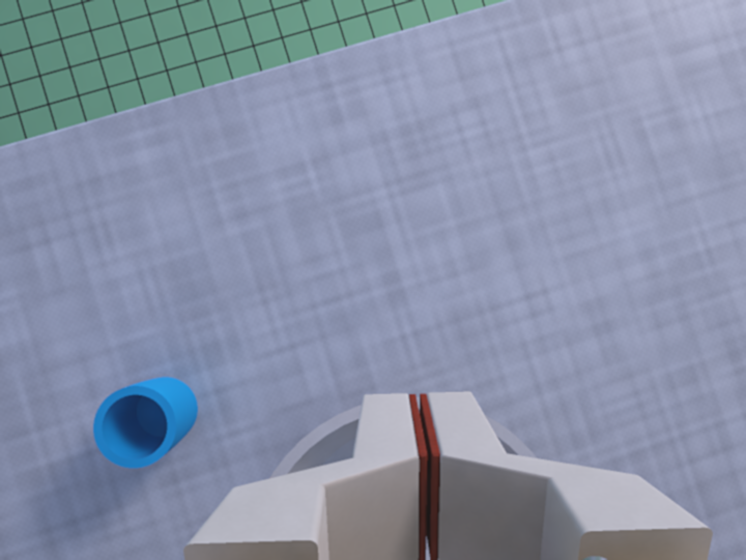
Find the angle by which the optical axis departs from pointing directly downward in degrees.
4
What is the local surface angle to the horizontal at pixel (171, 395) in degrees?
90
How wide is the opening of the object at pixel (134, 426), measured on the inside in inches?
1.0
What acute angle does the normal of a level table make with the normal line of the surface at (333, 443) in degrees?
63
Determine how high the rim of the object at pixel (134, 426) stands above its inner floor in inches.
1.2
